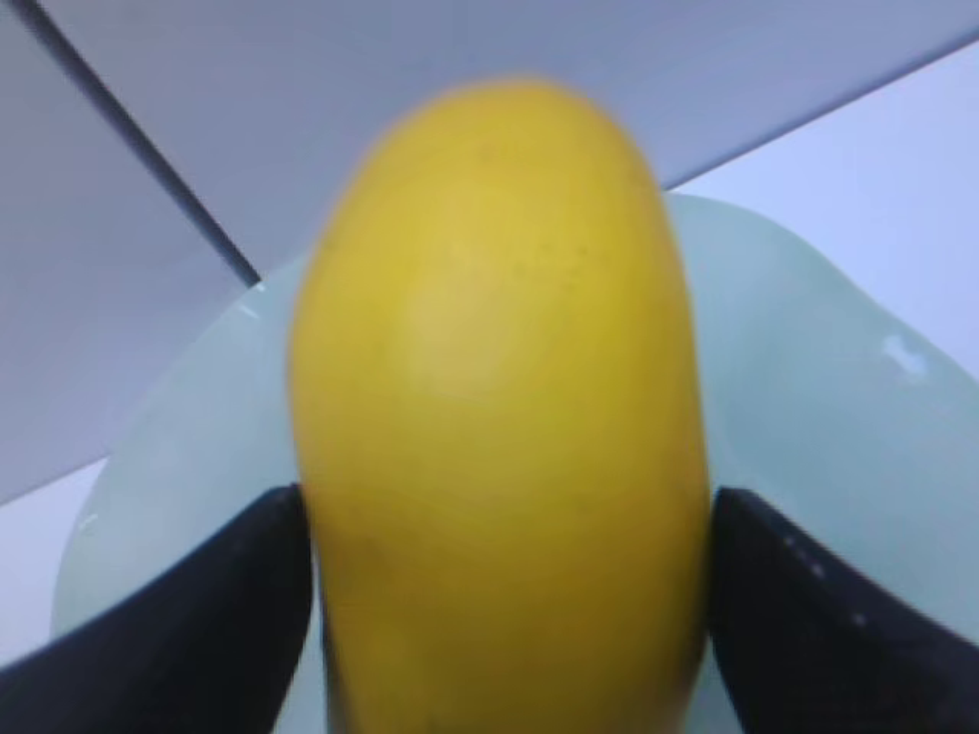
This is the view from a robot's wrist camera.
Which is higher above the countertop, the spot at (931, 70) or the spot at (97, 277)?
It's the spot at (97, 277).
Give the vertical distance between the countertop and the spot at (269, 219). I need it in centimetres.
It's 6.3 centimetres up.
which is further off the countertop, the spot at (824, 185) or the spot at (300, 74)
The spot at (300, 74) is higher.
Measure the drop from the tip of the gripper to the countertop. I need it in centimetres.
I'd estimate 9.2 centimetres.
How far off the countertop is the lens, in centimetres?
The camera is at 21.2 centimetres.
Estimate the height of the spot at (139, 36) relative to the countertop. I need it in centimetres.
Its height is 12.2 centimetres.
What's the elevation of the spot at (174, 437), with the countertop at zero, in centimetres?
It's 5.0 centimetres up.
